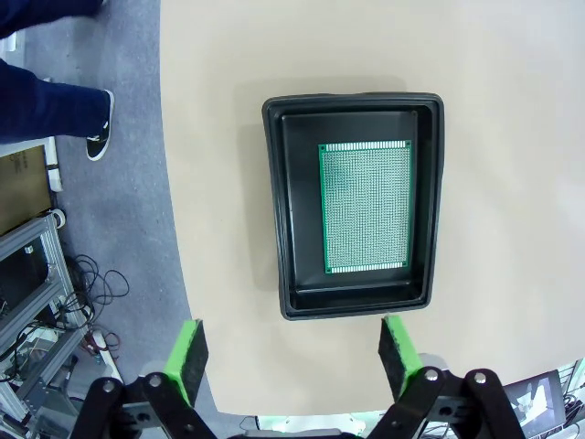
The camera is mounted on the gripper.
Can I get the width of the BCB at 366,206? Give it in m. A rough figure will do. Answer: About 0.08 metres
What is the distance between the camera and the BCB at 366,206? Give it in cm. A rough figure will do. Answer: About 28 centimetres
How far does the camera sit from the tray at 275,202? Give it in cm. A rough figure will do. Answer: About 25 centimetres
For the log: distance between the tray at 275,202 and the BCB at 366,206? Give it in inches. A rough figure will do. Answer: About 3 inches
